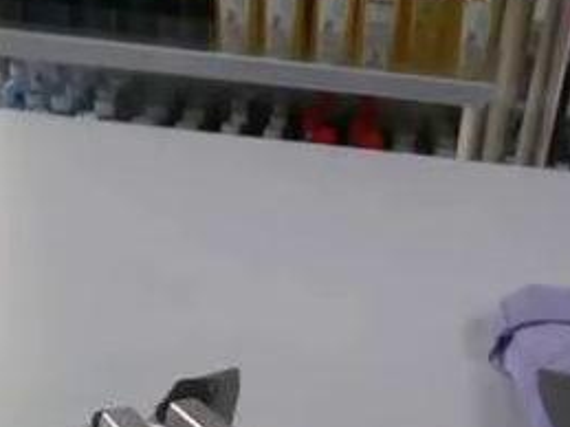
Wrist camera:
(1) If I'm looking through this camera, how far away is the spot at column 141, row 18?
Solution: 110.9 centimetres or so.
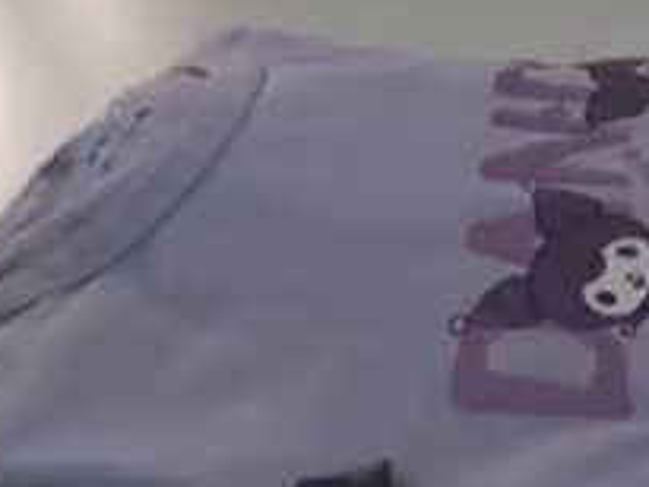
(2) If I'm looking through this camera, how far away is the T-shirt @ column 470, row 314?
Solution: 25.0 centimetres or so.
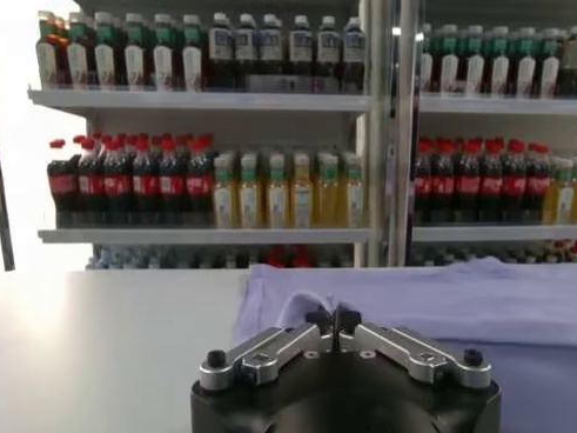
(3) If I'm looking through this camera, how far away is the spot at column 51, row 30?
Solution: 100.1 centimetres or so.
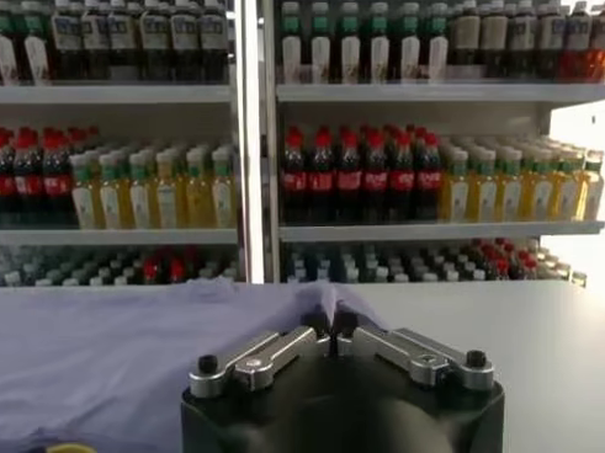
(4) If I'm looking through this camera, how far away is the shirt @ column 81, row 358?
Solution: 39.5 centimetres or so.
